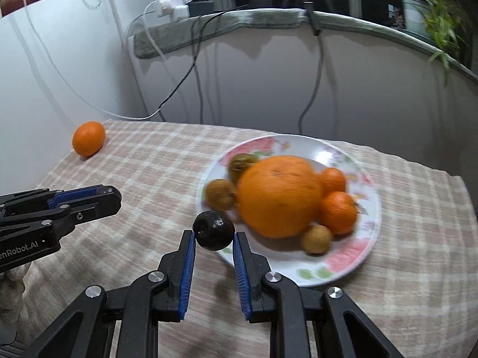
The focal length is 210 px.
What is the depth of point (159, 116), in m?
0.59
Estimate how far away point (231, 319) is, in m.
0.14
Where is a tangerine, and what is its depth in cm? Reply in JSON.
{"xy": [339, 214], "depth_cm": 13.9}
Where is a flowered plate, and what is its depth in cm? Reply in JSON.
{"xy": [309, 270], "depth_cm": 13.0}
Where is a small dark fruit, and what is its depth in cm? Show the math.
Location: (214, 230)
Endpoints: (207, 210), (220, 249)
Size in the image = sqrt((220 - 207)^2 + (249 - 210)^2) = 41 px
True size ≈ 2.3 cm
Distance = focal length * true size / size in the image = 210 * 2.3 / 41 = 11.8 cm
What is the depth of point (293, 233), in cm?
14.7
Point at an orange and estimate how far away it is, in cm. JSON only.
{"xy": [279, 192], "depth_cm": 14.2}
